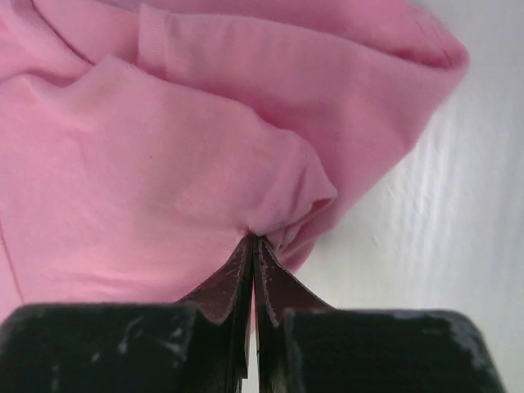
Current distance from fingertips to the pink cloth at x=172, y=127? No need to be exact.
Around 62 millimeters
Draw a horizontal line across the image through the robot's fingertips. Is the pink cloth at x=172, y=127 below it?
No
